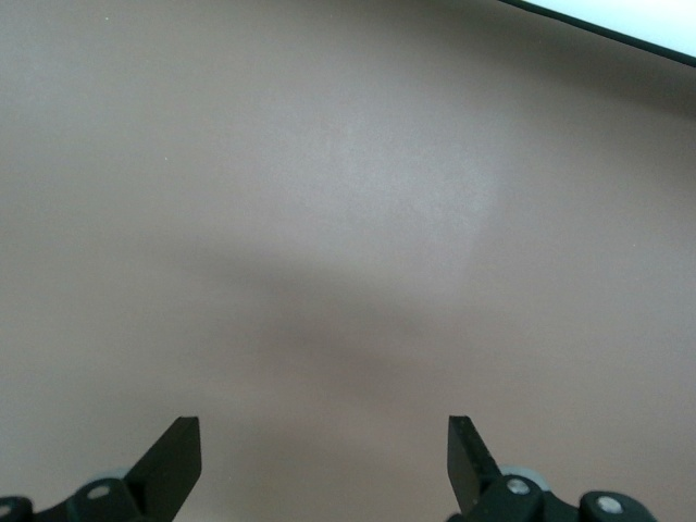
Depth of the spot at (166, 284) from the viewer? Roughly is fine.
Approx. 52 cm
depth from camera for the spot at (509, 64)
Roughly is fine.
Approx. 48 cm
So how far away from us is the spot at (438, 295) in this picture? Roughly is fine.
Approx. 51 cm
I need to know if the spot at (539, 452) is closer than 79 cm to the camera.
Yes
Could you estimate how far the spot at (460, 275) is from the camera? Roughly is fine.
Approx. 51 cm
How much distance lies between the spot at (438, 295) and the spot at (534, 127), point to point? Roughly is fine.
Approx. 22 cm
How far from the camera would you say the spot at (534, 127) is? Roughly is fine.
Approx. 49 cm
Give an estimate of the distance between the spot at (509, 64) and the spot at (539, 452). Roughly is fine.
Approx. 48 cm
